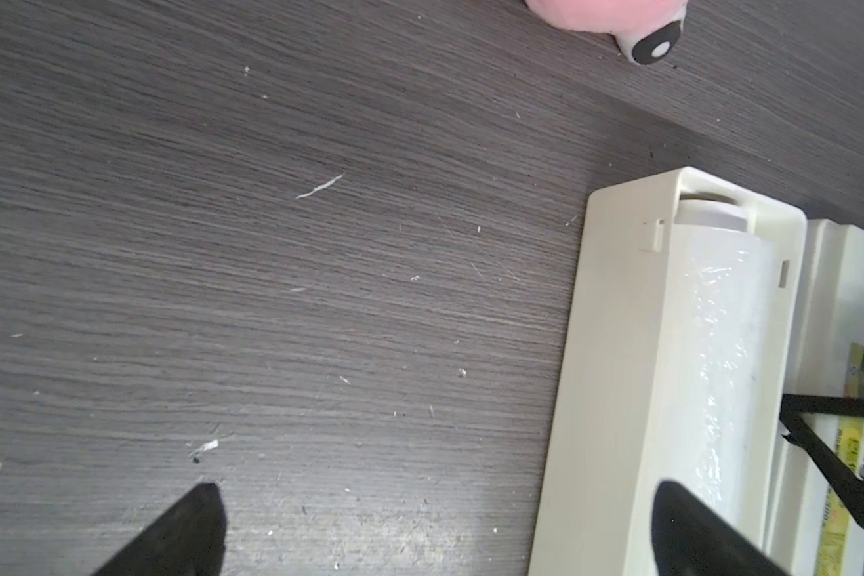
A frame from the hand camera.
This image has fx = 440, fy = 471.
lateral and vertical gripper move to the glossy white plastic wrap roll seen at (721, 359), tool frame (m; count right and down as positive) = (+0.143, +0.047)
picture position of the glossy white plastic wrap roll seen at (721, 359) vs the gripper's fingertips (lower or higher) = higher
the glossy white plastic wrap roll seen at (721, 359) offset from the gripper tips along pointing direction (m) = 0.107
